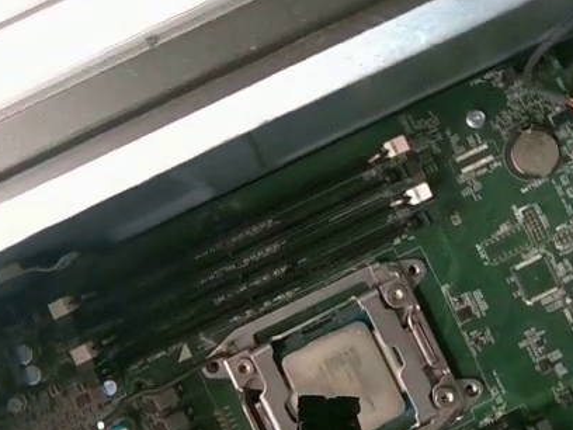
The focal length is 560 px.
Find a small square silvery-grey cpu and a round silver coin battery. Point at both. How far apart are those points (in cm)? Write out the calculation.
Small square silvery-grey cpu: at (340, 371), depth ≈ 22.6 cm
Round silver coin battery: at (532, 151), depth ≈ 23.2 cm
Offset in the image plane ≈ 12.1 cm
Depth offset = 23.2 − 22.6 = 0.6 cm
Straight-line distance = √(offset in the image plane² + depth offset²) = √(12.1² + 0.6²) = 12.1 cm
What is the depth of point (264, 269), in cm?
23.4
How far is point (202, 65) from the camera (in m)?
0.087
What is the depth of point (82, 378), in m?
0.233
